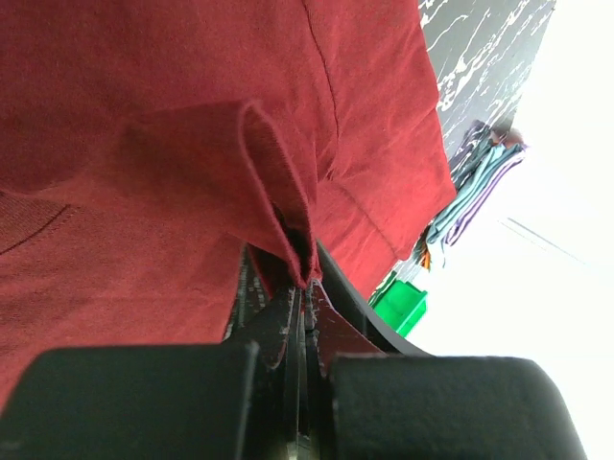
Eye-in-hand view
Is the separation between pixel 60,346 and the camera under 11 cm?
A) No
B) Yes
A
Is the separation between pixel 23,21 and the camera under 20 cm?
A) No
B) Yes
B
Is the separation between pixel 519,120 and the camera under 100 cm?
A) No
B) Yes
B
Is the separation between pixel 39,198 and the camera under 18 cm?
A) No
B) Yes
B
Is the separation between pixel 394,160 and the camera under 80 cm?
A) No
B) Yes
B
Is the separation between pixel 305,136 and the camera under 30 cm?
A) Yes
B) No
A
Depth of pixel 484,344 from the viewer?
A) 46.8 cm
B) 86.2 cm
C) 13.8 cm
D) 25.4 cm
B
